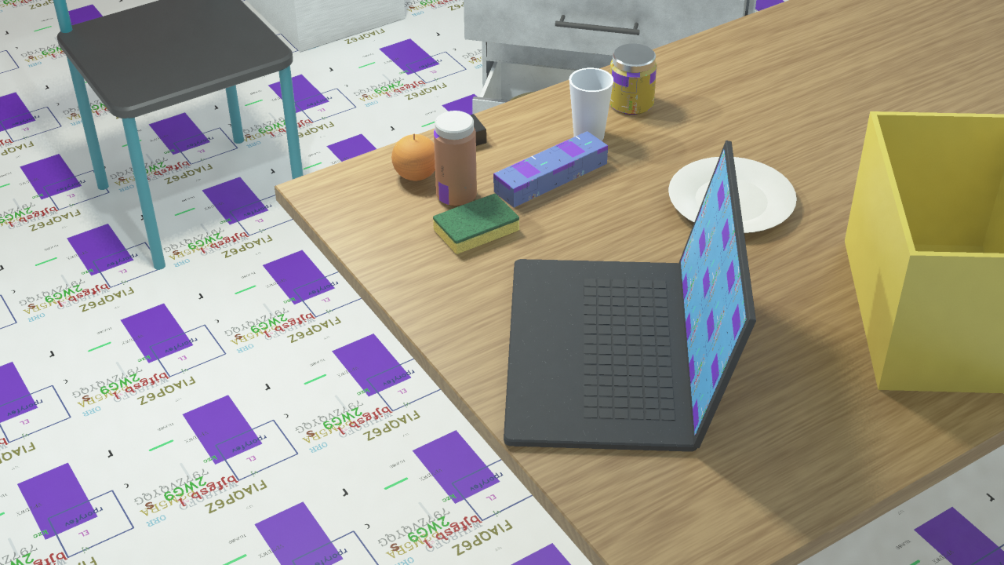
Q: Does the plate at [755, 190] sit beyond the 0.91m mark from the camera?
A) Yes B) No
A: A)
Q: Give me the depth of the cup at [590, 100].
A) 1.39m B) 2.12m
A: B)
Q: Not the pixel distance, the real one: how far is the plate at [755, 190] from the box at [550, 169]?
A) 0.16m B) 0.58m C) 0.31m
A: C)
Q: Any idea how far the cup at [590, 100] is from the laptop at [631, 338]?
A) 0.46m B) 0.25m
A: A)
